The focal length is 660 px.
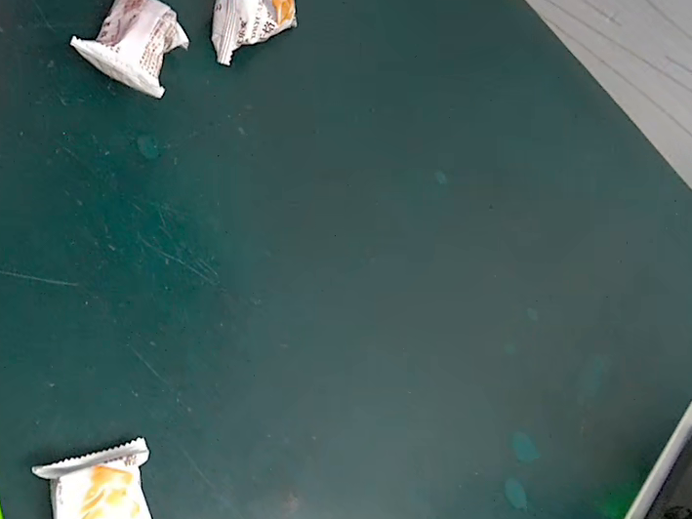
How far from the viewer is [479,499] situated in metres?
0.40

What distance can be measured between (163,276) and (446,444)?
0.607ft

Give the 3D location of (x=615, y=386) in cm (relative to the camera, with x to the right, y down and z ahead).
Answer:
(16.3, 7.9, 49.3)

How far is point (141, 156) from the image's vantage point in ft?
1.19

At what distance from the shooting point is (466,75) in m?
0.54

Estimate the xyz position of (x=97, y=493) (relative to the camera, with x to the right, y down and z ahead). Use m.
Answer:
(-0.108, 0.096, 0.267)

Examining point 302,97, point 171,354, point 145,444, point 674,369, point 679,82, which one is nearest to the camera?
point 145,444

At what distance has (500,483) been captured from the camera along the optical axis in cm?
41.2

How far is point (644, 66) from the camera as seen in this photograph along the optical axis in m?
0.63

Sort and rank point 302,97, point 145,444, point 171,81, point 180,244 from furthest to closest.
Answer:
point 302,97
point 171,81
point 180,244
point 145,444

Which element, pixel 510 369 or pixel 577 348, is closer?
pixel 510 369

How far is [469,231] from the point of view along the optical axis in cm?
47.8

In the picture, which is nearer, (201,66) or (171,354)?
(171,354)

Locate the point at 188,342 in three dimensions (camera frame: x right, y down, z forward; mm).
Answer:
(-83, 41, 335)

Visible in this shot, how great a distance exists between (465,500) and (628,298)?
21.0 centimetres

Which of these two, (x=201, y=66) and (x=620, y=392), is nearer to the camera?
(x=201, y=66)

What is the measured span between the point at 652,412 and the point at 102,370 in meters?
0.37

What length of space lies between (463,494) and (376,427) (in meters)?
0.06

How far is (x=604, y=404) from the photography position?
1.579 ft

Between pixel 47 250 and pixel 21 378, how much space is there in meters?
0.07

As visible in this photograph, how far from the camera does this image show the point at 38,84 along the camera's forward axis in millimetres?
342

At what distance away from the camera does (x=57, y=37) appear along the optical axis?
36.0 centimetres

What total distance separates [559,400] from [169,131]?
28.8cm
